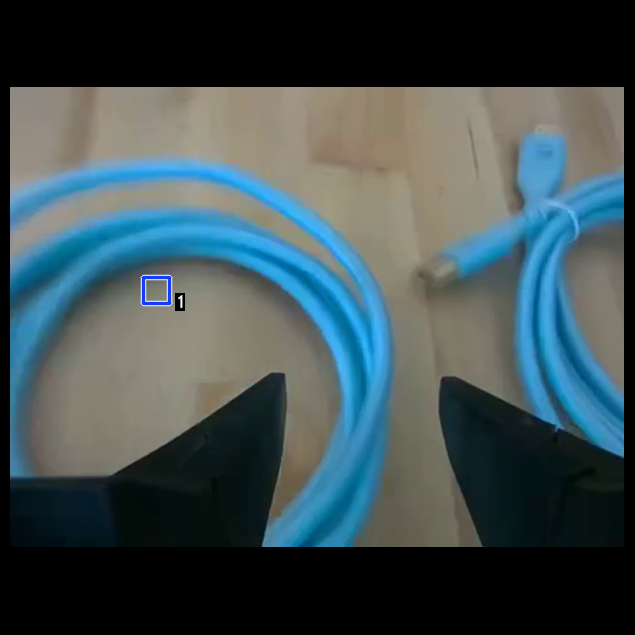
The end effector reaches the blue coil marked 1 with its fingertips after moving 7.0 cm left, 1.6 cm up and 4.4 cm forward.
